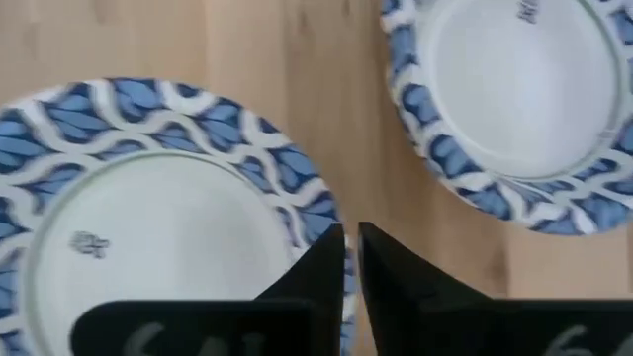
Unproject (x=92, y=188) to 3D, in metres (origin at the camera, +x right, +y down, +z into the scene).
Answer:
(-0.118, 0.004, 0.165)

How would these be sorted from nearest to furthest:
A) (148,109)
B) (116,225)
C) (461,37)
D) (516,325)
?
(516,325) → (148,109) → (116,225) → (461,37)

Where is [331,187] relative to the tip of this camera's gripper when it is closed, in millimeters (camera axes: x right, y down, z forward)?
(-3, -16, 73)

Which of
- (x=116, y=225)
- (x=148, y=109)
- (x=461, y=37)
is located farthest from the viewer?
(x=461, y=37)

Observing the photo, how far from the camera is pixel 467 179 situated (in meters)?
0.14

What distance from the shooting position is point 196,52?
6.88 inches

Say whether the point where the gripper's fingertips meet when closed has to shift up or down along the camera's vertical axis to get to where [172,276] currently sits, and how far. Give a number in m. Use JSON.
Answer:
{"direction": "down", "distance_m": 0.032}

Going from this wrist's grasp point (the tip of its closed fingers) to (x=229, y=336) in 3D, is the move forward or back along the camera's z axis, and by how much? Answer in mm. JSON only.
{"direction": "back", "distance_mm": 74}

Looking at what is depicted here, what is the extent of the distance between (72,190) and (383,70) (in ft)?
0.59

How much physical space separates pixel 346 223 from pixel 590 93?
170 mm

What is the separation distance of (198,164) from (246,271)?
6.3 centimetres

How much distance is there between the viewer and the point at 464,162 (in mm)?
140

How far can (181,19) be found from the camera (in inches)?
6.85

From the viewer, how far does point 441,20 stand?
186mm

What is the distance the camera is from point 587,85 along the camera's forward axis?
19.4 centimetres

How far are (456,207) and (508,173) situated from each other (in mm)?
35

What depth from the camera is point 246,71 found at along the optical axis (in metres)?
0.18

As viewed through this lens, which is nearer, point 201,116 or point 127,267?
point 201,116

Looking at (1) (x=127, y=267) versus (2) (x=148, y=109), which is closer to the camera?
(2) (x=148, y=109)

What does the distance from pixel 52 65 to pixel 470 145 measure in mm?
233

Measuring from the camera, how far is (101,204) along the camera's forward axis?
0.544 ft

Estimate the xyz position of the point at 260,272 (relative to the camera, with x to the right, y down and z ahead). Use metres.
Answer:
(-0.032, 0.050, 0.176)

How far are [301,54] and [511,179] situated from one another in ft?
0.45

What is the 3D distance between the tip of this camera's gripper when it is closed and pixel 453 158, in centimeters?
6.4

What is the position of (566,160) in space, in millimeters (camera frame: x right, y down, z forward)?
(146, -12, 188)

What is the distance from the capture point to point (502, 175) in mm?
182
